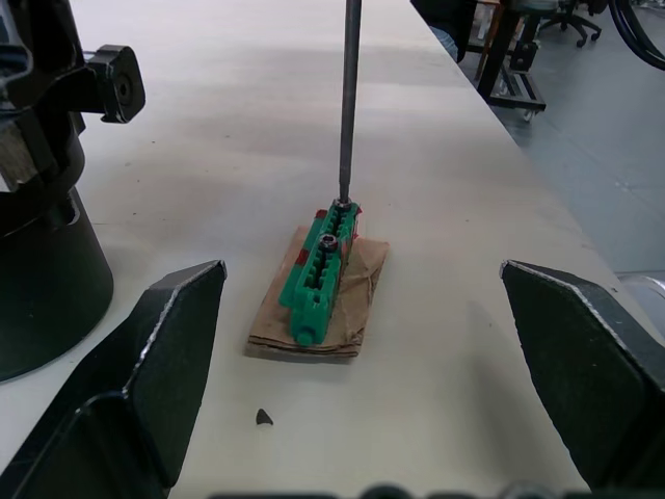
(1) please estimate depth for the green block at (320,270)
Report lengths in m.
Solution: 0.113 m
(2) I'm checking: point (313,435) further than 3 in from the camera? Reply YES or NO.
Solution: YES
